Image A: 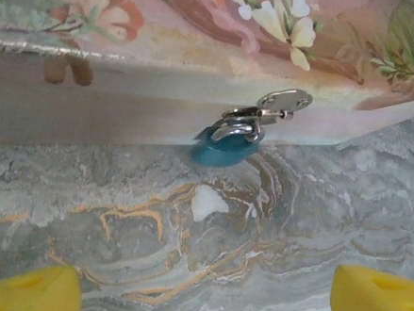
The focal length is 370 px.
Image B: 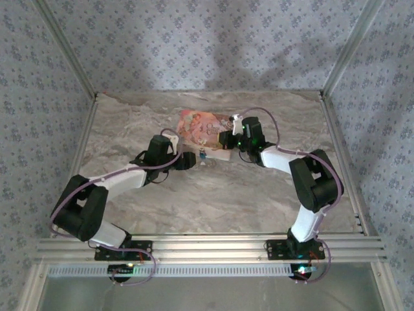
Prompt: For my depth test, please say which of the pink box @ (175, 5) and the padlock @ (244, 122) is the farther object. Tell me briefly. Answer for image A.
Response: The padlock is the farther one.

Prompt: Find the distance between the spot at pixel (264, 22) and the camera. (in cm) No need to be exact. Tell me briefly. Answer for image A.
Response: It's roughly 12 centimetres from the lens.

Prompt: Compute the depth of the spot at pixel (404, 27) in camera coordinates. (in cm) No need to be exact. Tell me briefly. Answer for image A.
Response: Roughly 16 centimetres from the viewpoint.

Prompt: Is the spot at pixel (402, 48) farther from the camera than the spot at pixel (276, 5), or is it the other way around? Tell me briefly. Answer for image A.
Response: The spot at pixel (402, 48) is farther.

